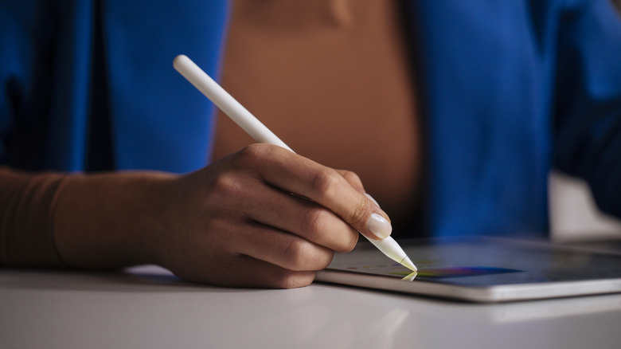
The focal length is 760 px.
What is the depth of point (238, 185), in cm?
35.6
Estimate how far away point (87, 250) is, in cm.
42.3
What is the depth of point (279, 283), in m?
0.36
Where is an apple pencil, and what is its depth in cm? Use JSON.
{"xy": [261, 134], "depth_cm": 37.8}
